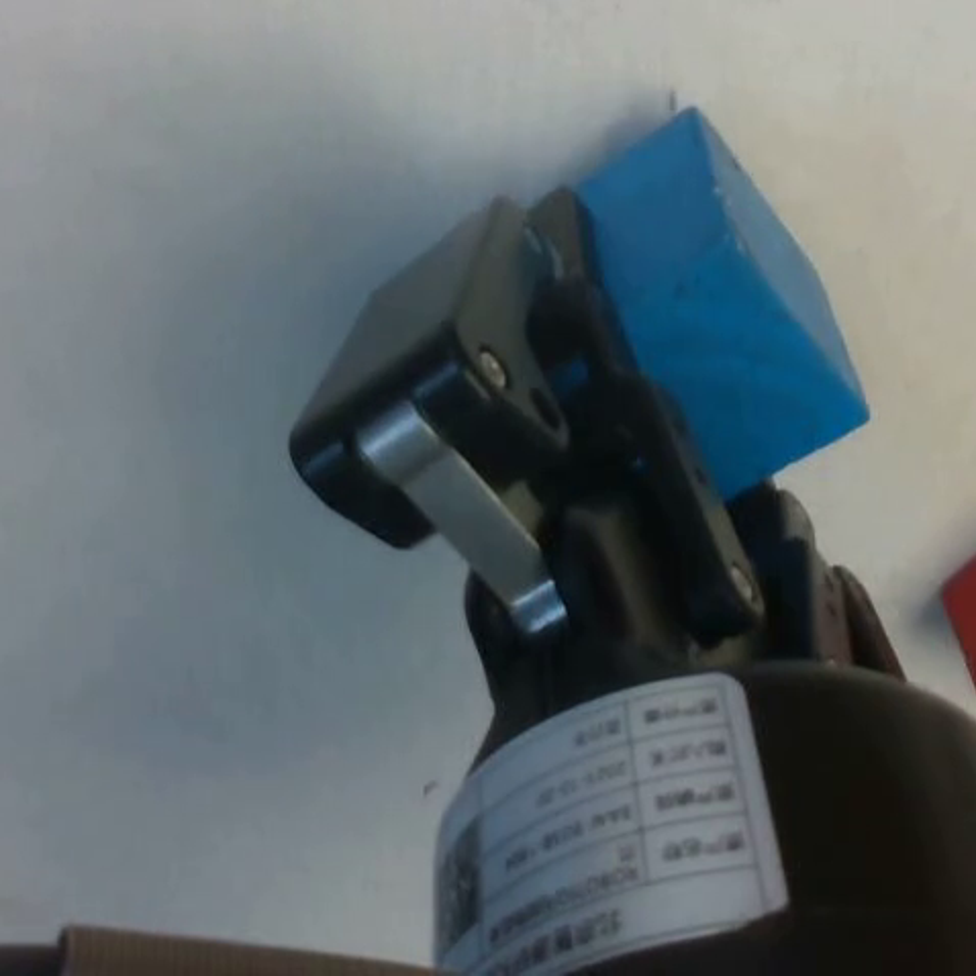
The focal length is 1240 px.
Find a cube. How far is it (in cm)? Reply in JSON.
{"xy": [721, 323], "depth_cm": 22.4}
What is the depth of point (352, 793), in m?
0.43
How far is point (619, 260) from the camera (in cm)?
22.2
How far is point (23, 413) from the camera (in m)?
0.32
